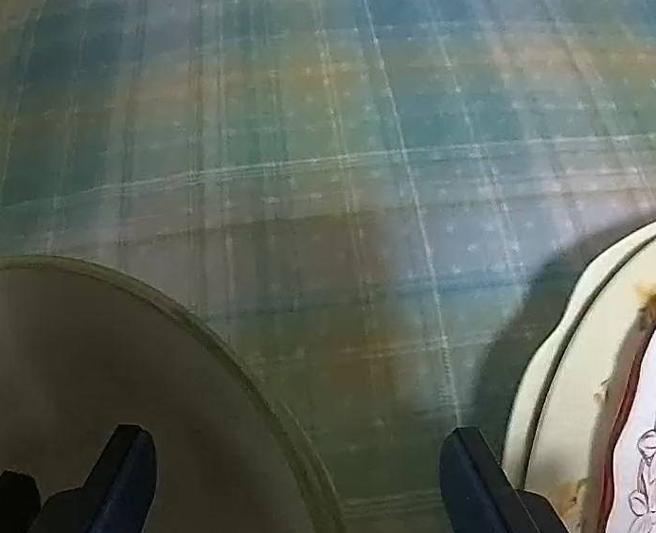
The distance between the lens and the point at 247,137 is 23 cm.
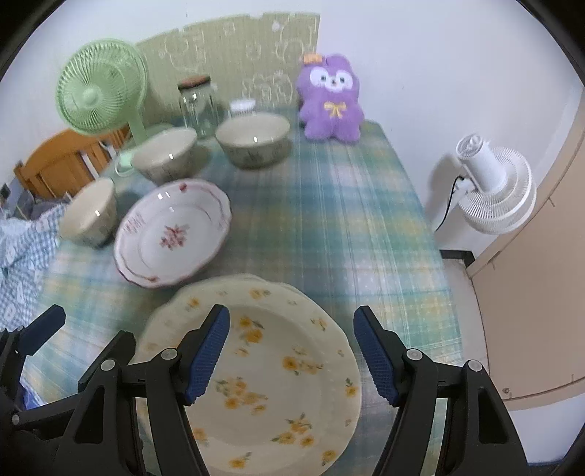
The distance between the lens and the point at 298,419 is 16 cm.
